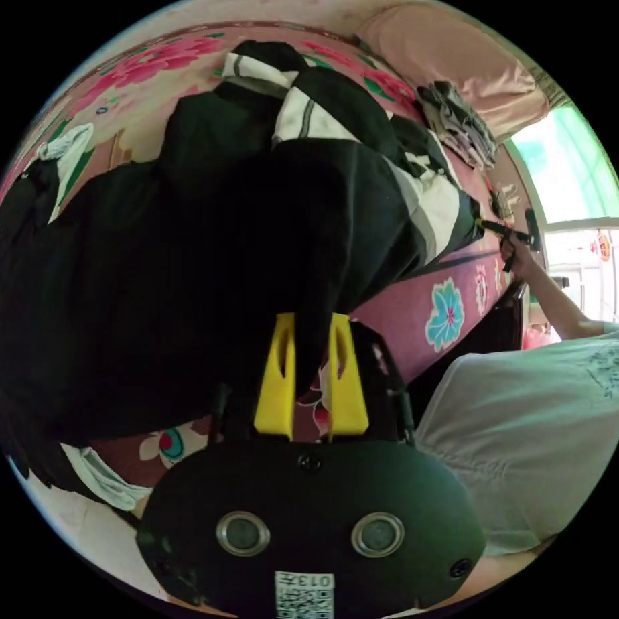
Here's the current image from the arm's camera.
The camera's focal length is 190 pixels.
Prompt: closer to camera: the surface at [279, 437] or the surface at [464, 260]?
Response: the surface at [279, 437]

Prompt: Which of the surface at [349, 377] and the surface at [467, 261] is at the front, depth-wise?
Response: the surface at [349, 377]

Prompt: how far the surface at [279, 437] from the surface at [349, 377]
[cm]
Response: about 3.8cm

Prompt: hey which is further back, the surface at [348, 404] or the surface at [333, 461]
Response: the surface at [348, 404]

